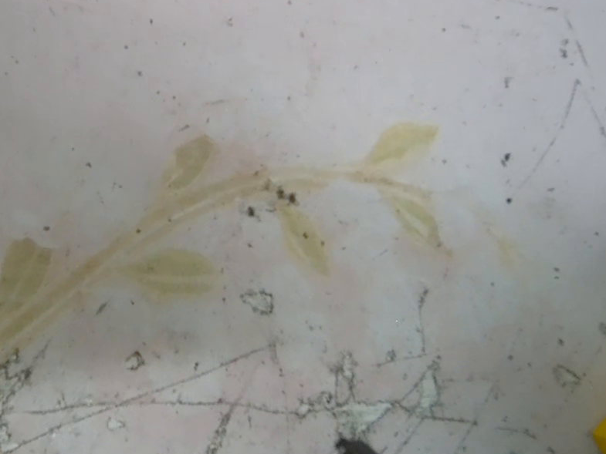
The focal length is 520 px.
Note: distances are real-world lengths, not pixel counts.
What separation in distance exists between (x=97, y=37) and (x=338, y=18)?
0.080 metres

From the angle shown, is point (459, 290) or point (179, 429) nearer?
point (179, 429)

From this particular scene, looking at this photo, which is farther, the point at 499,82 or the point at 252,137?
the point at 499,82

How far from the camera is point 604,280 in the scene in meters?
0.238

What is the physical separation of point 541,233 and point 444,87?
0.201 ft

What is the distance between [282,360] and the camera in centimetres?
16.8

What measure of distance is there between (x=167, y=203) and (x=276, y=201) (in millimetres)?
35

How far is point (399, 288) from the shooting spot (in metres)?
0.190

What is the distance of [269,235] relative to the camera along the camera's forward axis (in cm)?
16.4

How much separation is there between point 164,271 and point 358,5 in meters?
0.104

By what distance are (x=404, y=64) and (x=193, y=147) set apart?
0.263 feet

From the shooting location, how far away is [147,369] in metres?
0.145

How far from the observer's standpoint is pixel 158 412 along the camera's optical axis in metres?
0.147

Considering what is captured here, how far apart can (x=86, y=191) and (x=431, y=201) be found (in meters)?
0.116

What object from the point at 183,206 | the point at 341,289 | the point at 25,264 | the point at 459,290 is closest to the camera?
the point at 25,264

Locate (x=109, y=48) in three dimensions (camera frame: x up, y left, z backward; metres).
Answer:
(0.047, 0.053, -0.136)

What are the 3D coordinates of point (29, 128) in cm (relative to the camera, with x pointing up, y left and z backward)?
(2.5, 7.2, -12.5)

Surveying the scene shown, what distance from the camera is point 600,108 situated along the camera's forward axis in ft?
0.778

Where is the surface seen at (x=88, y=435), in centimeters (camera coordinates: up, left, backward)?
(-5.4, 5.7, -13.6)

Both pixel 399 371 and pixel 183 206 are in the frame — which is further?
pixel 399 371

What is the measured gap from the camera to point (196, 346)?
152 millimetres

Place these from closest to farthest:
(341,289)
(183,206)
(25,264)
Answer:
1. (25,264)
2. (183,206)
3. (341,289)

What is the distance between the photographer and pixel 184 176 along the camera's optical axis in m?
0.149
